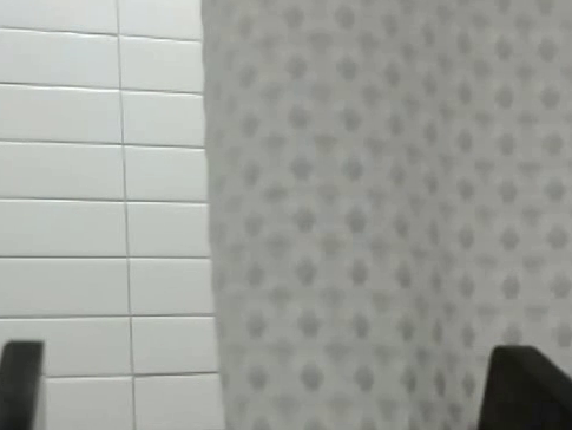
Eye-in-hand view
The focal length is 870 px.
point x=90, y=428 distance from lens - 1.092 metres
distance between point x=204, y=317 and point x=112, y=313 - 0.131 metres
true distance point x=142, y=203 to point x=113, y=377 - 0.243 metres
